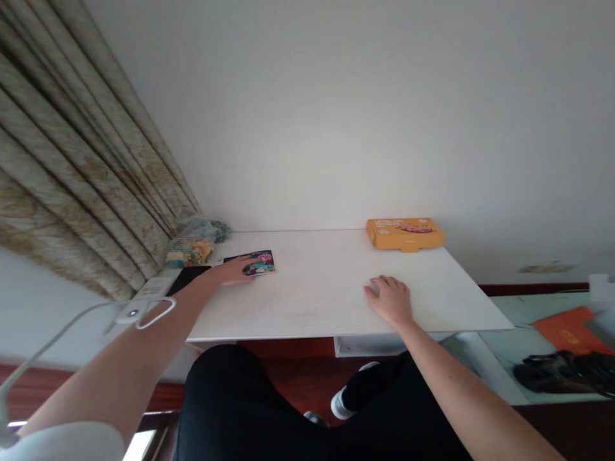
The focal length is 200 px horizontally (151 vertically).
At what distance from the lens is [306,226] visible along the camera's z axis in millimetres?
1218

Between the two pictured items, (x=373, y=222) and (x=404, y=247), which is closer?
(x=404, y=247)

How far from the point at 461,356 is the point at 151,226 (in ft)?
3.674

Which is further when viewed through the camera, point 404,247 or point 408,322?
point 404,247

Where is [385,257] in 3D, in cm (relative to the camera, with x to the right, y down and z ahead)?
(25.6, 11.7, 63.8)

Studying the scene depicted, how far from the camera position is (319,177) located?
1204mm

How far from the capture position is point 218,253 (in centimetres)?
70.0

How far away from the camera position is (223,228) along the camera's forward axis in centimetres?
74.0

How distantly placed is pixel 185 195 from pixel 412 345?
0.772m

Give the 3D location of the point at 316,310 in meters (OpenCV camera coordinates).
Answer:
(0.022, 0.248, 0.460)

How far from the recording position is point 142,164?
0.504 m

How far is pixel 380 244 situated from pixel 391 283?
18.4 centimetres

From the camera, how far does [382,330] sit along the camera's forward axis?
415mm

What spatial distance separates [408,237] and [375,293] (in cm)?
29.4

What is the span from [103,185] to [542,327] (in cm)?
131.6

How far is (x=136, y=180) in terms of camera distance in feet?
1.709

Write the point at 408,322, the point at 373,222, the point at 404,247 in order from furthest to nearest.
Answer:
the point at 373,222
the point at 404,247
the point at 408,322

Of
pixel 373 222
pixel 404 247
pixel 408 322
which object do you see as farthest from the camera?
pixel 373 222

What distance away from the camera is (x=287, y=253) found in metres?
0.711

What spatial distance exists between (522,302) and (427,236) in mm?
562

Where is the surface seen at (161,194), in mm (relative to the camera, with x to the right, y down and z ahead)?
(-405, -134, 580)

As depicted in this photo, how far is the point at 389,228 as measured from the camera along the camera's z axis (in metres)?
0.661
